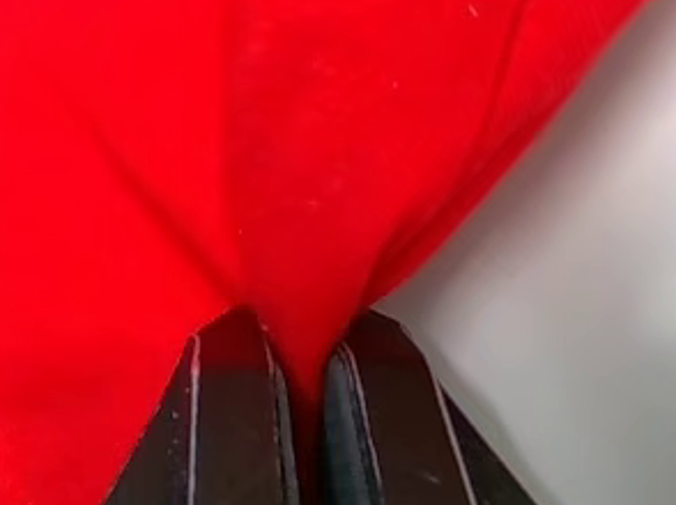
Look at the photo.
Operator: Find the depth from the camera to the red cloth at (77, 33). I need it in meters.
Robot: 0.116 m.
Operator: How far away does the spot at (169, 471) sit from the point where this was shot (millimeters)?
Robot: 67 mm.
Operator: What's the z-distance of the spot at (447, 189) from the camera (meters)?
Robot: 0.083 m.
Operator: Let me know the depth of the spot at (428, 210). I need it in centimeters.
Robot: 8.3 cm.
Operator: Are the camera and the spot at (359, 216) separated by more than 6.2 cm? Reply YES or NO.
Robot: YES.
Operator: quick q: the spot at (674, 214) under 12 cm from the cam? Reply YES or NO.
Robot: YES.
